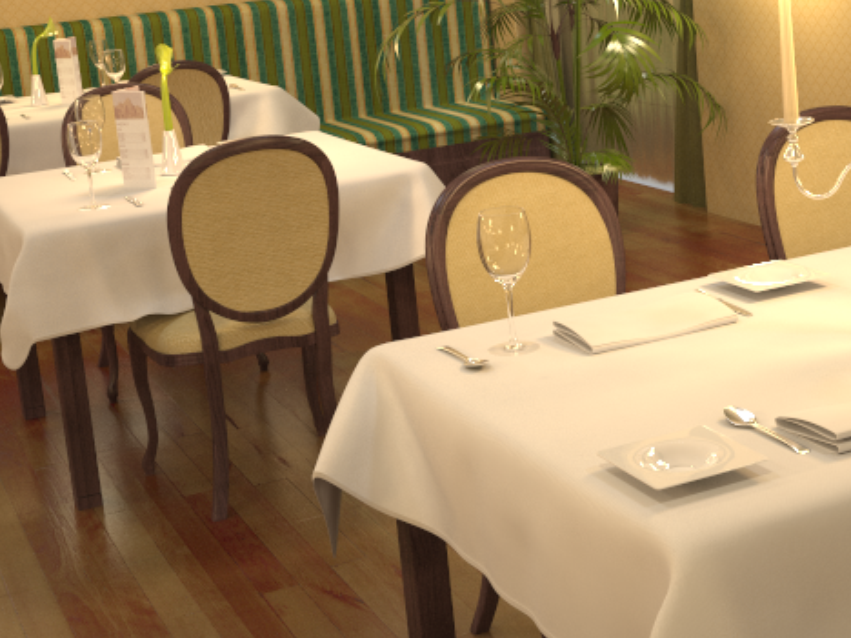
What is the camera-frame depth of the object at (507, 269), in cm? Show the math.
Opposite edges: (501, 207), (512, 353)
Physical size across the view ≈ 23.6 cm
Size in the image = √((512 − 501)² + (353 − 207)²) = 146 px
Focal length ≈ 1610 px
Distance = focal length × physical size / size in the image = 1610 × 23.6 / 146 = 260.2 cm
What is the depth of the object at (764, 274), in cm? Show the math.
Opposite edges: (709, 279), (818, 277)
Physical size across the view ≈ 19.5 cm
Size in the image = √((818 − 709)² + (279 − 277)²) = 109 px
Distance = focal length × physical size / size in the image = 1610 × 19.5 / 109 = 288.0 cm
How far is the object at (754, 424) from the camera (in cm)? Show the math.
Opposite edges: (723, 412), (808, 450)
Physical size across the view ≈ 12.2 cm
Size in the image = √((808 − 723)² + (450 − 412)²) = 93 px
Distance = focal length × physical size / size in the image = 1610 × 12.2 / 93 = 211.2 cm
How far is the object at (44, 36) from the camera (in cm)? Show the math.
Opposite edges: (54, 21), (34, 80)
Physical size across the view ≈ 26.8 cm
Size in the image = √((54 − 34)² + (80 − 21)²) = 62 px
Distance = focal length × physical size / size in the image = 1610 × 26.8 / 62 = 695.9 cm
